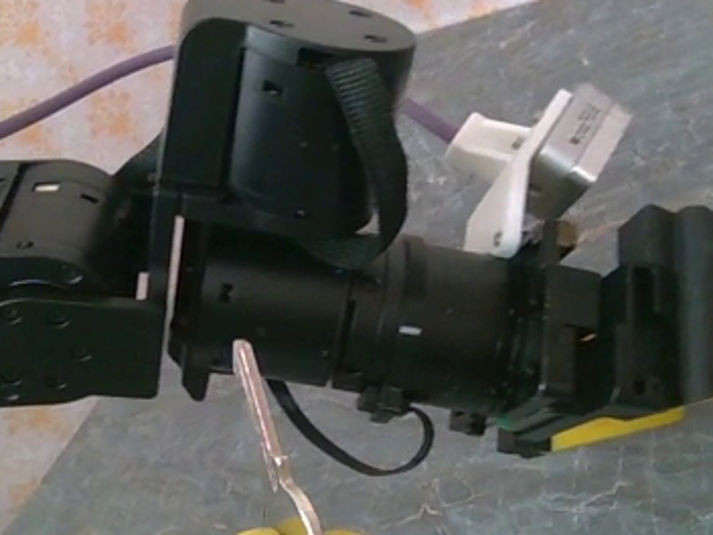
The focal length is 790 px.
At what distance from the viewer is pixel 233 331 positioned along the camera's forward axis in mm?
248

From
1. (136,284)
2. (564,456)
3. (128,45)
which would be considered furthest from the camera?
(128,45)

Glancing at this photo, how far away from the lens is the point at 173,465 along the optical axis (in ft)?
1.973

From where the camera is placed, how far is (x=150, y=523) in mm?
570

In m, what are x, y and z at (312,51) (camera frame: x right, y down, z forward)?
(-0.012, -0.057, 0.210)

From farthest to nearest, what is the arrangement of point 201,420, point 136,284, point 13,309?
1. point 201,420
2. point 136,284
3. point 13,309

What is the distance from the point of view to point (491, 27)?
0.745 metres

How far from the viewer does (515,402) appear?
0.841 feet

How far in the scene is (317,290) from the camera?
0.824 ft

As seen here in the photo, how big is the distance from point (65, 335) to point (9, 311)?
0.056 feet

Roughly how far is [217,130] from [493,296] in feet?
0.341

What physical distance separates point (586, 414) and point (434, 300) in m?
0.057

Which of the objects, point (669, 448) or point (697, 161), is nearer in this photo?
point (669, 448)

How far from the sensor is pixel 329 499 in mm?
470

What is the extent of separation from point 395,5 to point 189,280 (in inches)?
27.41

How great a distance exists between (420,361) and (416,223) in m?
0.358

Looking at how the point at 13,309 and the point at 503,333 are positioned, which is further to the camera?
the point at 503,333

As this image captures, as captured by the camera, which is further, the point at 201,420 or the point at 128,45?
the point at 128,45

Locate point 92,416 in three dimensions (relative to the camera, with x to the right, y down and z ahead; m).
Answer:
(-0.255, 0.144, 0.747)

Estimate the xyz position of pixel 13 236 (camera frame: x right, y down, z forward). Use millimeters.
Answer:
(-99, -9, 223)

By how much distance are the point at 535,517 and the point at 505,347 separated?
0.155m

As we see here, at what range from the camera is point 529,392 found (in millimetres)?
244

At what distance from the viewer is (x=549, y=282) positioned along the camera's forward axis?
0.802ft
